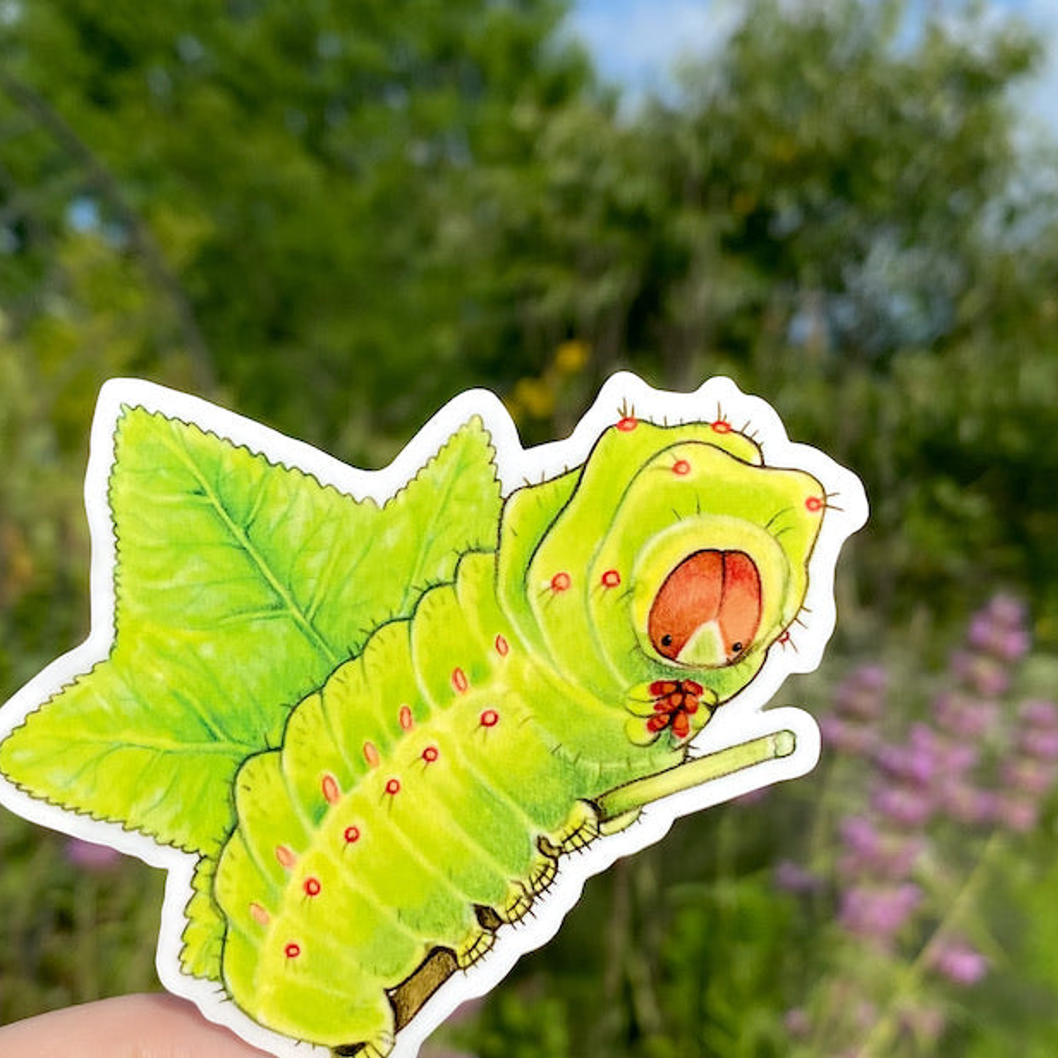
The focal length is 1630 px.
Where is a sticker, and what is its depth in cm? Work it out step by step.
Position in the image: (414, 691)
Opposite edges: (36, 821), (861, 512)
Span in pixels = √((861 − 36)² + (821 − 512)²) = 881 px
Real span ≈ 7.4 cm
Distance from the camera = focal length × real span / span in pixels = 1630 × 7.4 / 881 = 13.7 cm
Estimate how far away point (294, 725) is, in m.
0.138
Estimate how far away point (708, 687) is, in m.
0.137
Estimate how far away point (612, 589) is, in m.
0.134
